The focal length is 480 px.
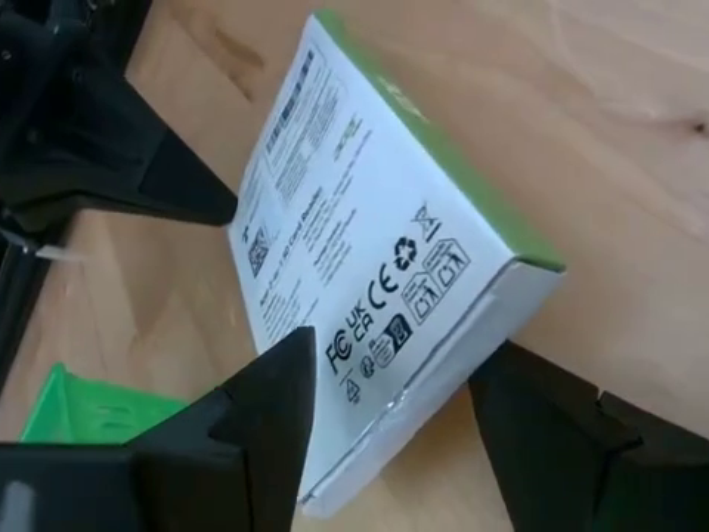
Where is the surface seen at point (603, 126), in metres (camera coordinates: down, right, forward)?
(-0.031, 0.055, 0.107)

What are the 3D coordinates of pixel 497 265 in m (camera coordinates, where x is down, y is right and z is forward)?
(0.000, 0.024, 0.083)

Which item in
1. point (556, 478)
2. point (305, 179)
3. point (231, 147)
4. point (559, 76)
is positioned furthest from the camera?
point (231, 147)

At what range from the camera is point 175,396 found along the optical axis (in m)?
0.219

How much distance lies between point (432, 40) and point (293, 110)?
0.050 m

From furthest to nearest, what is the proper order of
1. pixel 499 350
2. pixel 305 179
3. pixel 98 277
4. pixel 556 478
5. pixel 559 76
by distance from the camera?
pixel 98 277, pixel 305 179, pixel 559 76, pixel 499 350, pixel 556 478

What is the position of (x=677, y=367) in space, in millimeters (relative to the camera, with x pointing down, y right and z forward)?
(19, 60, 90)

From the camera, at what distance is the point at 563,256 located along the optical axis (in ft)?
0.356

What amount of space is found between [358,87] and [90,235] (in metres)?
0.293

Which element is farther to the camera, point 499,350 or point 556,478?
point 499,350

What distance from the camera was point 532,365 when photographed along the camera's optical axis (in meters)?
0.086

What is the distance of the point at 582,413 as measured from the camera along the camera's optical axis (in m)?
0.068

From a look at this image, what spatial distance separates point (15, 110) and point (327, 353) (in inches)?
5.07

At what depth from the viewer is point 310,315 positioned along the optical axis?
0.131 m

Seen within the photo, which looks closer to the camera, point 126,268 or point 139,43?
point 126,268

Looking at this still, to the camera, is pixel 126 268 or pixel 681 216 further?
pixel 126 268

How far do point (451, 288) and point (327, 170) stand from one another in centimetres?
6.2

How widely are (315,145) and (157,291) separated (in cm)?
14.9

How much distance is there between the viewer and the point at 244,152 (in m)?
0.211

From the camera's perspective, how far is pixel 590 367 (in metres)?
0.101

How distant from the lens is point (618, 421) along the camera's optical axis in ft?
0.213

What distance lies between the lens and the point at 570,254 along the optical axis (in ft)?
0.352

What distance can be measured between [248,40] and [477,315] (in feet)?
0.640
